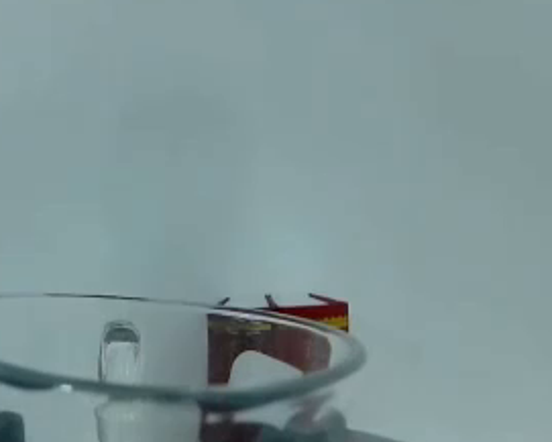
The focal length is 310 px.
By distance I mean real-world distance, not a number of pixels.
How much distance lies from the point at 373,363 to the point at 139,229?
344 mm

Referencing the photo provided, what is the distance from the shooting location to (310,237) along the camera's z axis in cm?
39.6

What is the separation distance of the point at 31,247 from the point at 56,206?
0.252 feet

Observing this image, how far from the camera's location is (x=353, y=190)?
0.411 m

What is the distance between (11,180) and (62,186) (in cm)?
10.9

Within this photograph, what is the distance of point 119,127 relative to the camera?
1.322 feet

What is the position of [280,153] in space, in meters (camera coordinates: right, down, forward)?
(0.007, -0.085, 0.412)

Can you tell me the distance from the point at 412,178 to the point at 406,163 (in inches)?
0.75

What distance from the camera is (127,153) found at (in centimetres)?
39.6

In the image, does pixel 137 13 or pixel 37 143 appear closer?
pixel 37 143

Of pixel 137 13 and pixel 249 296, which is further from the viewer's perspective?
pixel 137 13

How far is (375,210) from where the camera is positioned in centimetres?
40.9

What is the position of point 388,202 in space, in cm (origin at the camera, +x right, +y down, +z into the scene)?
(13.9, -2.4, 41.2)

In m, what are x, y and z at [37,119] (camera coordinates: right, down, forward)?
(-0.368, -0.188, 0.395)

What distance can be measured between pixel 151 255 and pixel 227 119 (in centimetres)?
21.0

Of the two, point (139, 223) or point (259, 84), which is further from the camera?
point (259, 84)

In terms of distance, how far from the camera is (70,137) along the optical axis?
0.394 m

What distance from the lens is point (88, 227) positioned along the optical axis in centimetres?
37.3

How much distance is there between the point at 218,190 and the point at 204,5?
31.1cm

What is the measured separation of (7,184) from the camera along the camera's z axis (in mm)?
370

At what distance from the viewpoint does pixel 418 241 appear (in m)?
0.407
